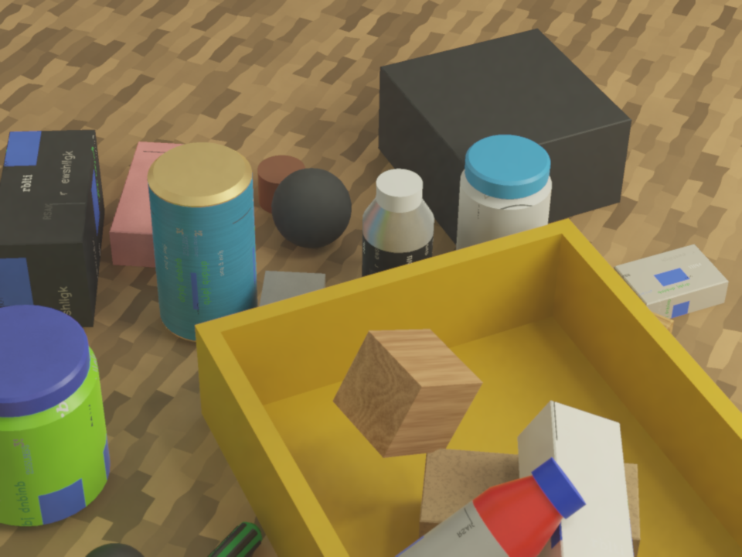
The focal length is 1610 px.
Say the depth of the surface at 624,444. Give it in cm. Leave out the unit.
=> 100.1
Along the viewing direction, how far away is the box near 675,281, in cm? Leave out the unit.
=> 109.4
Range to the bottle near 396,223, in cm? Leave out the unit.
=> 104.7
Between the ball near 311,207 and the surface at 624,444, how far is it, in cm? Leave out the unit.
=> 27.2
